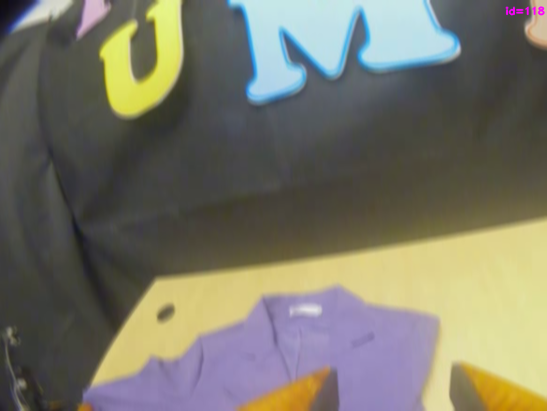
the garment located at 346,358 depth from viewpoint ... 33 centimeters.
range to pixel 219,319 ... 57 centimeters.
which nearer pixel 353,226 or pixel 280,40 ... Pixel 280,40.
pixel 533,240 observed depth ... 40 centimeters.
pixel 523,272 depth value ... 35 centimeters.
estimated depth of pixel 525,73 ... 34 centimeters.
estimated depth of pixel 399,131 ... 47 centimeters.
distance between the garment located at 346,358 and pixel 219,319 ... 31 centimeters.
